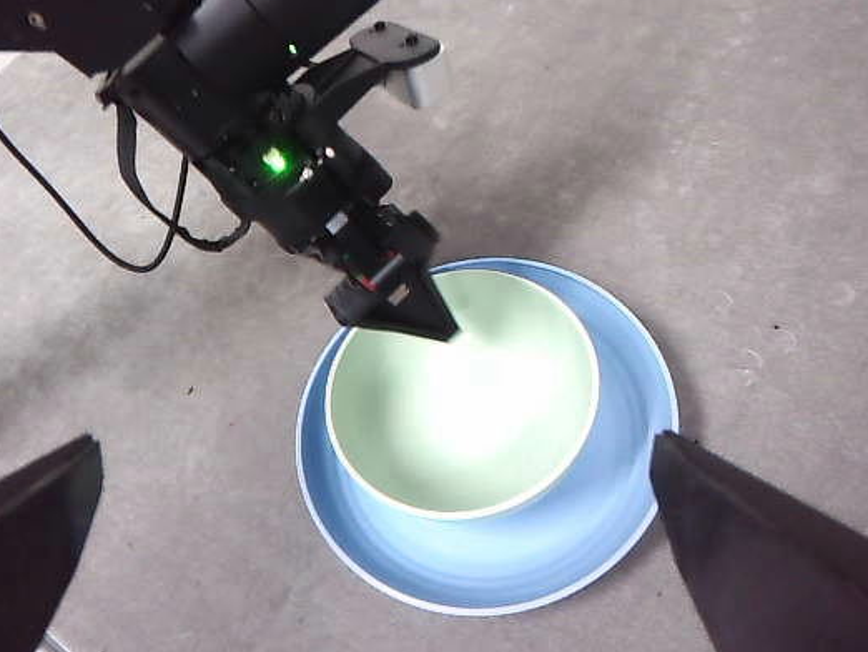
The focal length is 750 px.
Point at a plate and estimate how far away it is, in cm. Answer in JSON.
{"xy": [496, 564], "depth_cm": 36.7}
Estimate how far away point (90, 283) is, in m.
0.573
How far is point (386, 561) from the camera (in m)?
0.379
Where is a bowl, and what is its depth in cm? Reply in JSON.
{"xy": [471, 398], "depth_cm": 42.2}
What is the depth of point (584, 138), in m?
0.519
